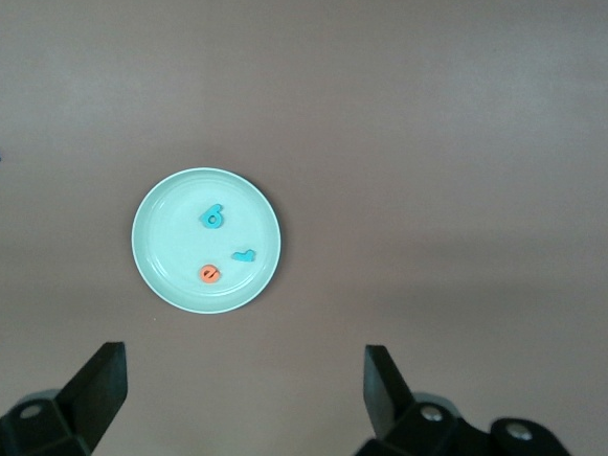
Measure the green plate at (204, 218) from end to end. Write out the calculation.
Actual size ~ 19.9 cm
Edges: (132, 241), (280, 241)
Size in pixels = 280 - 132 = 148 px
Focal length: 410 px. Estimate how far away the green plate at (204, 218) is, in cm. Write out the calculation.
Depth = focal length * actual size / size in pixels = 410 * 19.9 / 148 = 55.1 cm
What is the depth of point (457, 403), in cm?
58.7
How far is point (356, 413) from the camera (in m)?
0.595
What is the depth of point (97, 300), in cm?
58.1
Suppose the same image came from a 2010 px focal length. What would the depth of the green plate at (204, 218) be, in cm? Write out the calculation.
Depth = focal length * actual size / size in pixels = 2010 * 19.9 / 148 = 270.3 cm
